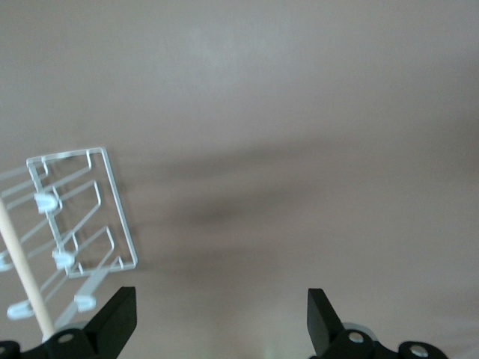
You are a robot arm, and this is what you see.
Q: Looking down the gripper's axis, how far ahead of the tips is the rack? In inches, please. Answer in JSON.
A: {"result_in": 14.1}
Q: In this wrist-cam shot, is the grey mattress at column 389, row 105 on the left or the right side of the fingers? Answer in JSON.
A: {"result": null}
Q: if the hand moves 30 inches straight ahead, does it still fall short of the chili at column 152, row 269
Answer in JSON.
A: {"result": null}
